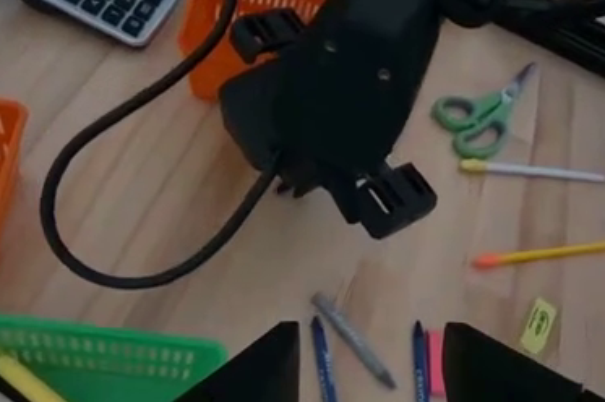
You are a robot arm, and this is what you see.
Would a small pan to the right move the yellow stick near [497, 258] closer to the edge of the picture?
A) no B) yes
A)
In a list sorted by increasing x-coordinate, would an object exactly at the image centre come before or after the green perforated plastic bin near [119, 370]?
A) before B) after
B)
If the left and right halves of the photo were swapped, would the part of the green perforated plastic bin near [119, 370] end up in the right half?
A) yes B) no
A)
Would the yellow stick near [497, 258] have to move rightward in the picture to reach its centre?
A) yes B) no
B)
